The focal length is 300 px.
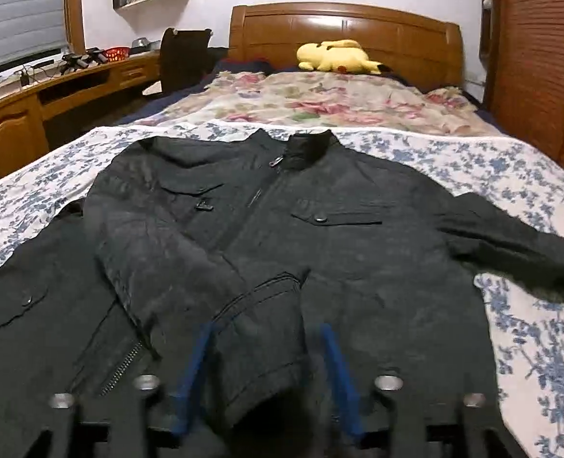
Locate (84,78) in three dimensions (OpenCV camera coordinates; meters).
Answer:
(-1.084, -0.865, 1.286)

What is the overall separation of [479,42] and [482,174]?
1.62 metres

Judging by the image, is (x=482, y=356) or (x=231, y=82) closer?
(x=482, y=356)

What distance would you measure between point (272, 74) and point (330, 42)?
387 mm

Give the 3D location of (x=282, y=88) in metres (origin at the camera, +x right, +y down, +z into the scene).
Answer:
(0.005, -0.637, 1.282)

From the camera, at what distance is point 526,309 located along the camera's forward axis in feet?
0.76

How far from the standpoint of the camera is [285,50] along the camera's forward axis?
1609 mm

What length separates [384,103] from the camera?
3.400 feet

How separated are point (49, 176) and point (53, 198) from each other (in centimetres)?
17.8

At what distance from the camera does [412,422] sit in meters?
0.06

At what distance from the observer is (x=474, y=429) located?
49 millimetres

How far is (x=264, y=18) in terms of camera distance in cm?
156.8

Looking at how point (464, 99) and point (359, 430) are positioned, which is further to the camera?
point (464, 99)

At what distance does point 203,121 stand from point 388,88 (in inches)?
35.68

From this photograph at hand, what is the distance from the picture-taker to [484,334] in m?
0.22

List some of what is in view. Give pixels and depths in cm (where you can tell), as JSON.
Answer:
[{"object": "floral quilt", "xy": [318, 100], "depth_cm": 109.0}, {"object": "yellow plush toy", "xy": [338, 57], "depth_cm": 142.0}, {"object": "bed", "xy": [560, 356]}, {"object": "dark jacket", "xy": [347, 221]}, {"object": "wooden headboard", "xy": [342, 28], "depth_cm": 148.4}]

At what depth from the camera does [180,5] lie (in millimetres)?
1651

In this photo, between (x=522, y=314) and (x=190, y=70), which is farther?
(x=190, y=70)
